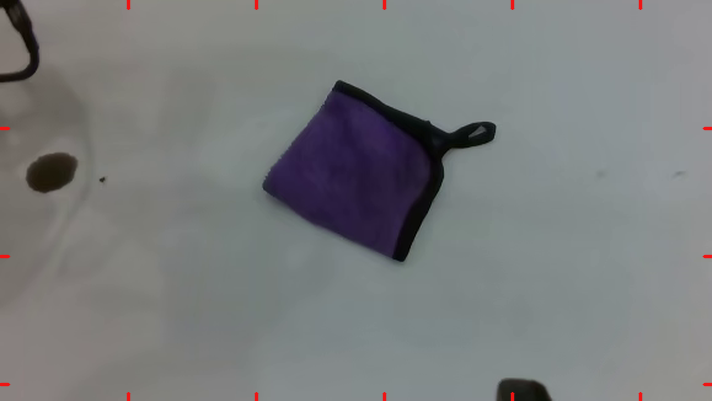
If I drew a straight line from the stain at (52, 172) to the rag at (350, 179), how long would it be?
22.0 centimetres

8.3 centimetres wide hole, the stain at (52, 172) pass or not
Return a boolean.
true

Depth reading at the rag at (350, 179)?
54.8 centimetres

